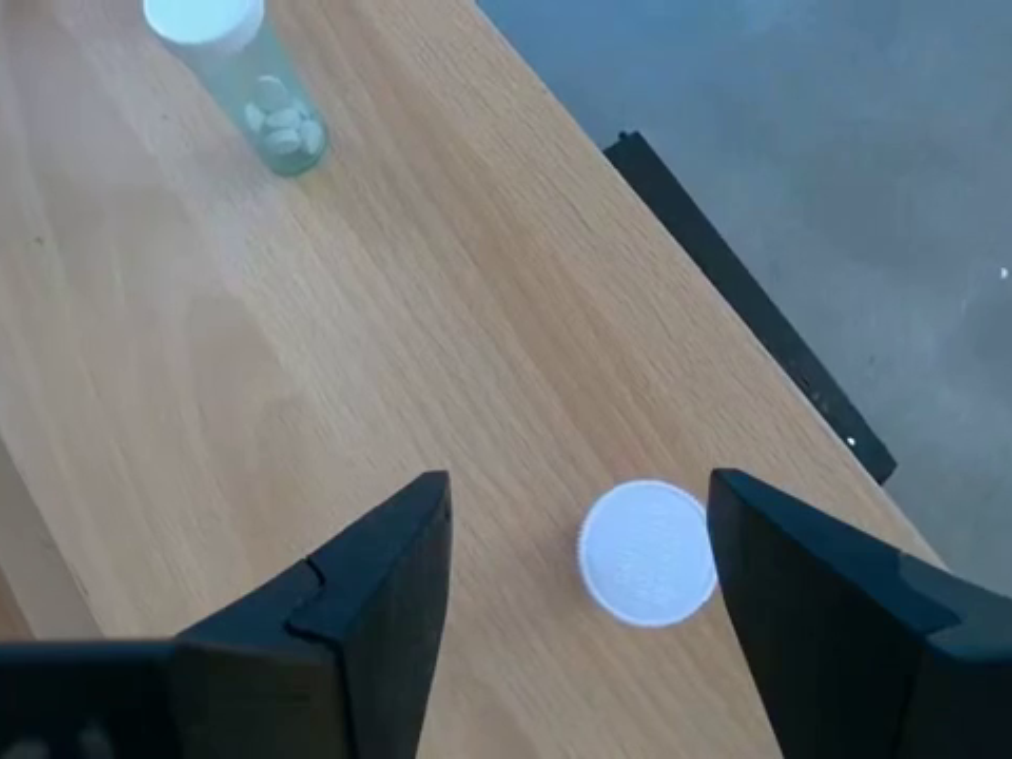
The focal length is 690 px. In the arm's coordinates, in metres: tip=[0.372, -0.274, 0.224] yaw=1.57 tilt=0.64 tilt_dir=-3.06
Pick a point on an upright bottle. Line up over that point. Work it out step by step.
Upright bottle: pixel (648, 555)
Where the gripper would land: (589, 509)
Offset right in the image: about 0.011 m
Offset up in the image: about -0.009 m
Image right, in the arm's axes = (cos(yaw), sin(yaw)) = (cos(1.57), sin(1.57)) = (0.001, 1.000)
Image up, in the arm's axes = (-sin(yaw), cos(yaw)) = (-1.000, 0.001)
Move = offset right * image right + offset up * image up = 0.011 * (0.001, 1.000) + (-0.009) * (-1.000, 0.001) = (0.009, 0.011) m
New position = tip + move = (0.372, -0.274) + (0.009, 0.011) = (0.381, -0.263) m
Distance to move = sqrt(0.009^2 + 0.011^2) = 0.014 m
Lined up before moving (within 0.02 m)? 0.014 < 0.02, so yes
